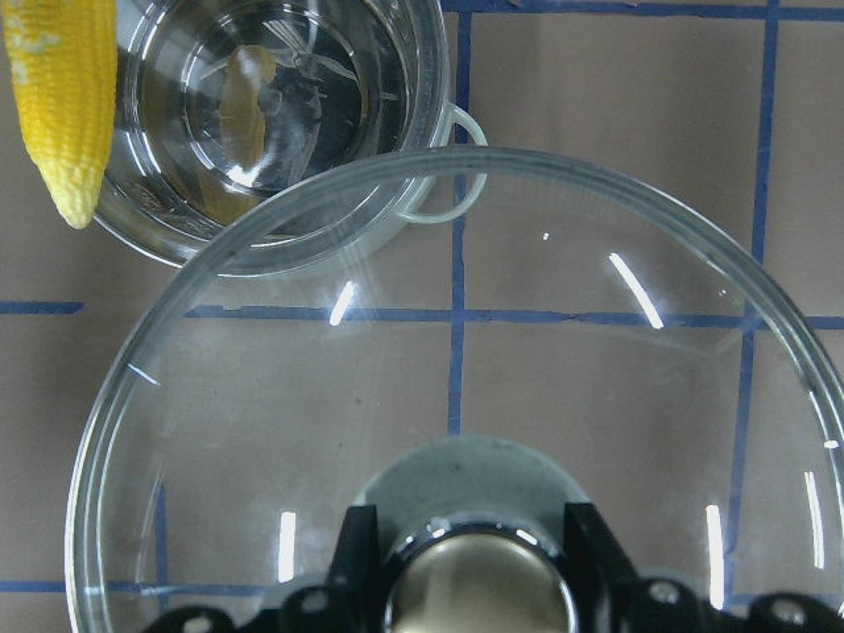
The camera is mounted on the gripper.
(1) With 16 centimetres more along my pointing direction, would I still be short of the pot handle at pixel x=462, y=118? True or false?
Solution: true
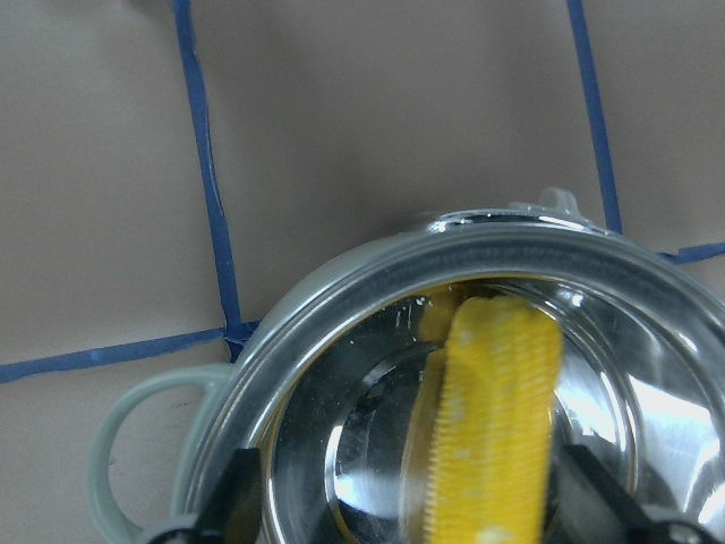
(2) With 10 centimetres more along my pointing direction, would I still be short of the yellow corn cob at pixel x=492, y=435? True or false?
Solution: false
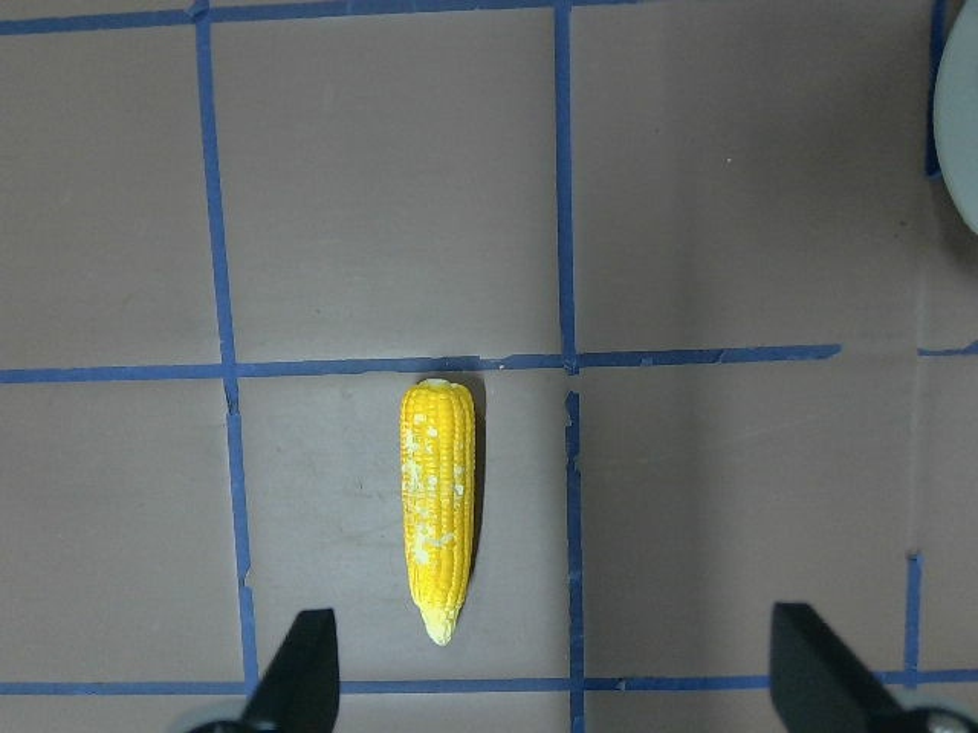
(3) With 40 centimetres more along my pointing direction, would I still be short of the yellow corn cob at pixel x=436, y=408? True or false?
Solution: false
